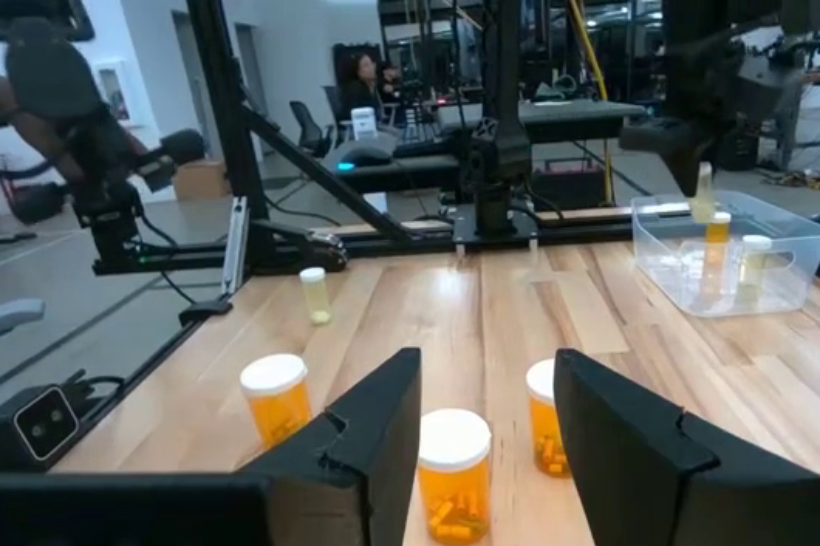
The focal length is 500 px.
1. gripper-frame offset to the round white cap at x=540, y=371?
Right by 4.7 cm, down by 10.9 cm, forward by 17.9 cm.
